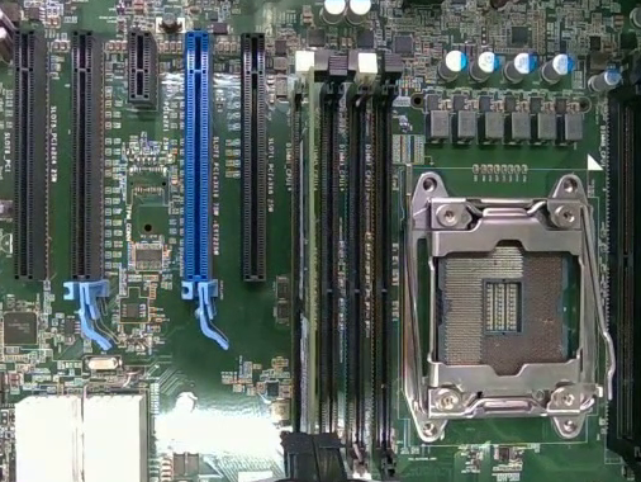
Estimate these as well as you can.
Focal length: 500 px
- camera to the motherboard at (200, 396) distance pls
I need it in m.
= 0.184
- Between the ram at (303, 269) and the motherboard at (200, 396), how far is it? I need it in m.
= 0.062
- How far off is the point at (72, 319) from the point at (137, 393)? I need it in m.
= 0.037
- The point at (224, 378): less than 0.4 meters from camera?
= yes
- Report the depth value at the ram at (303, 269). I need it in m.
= 0.189
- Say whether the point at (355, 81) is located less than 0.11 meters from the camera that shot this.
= no
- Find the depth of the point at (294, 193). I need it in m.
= 0.191
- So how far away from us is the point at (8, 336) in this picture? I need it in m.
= 0.176
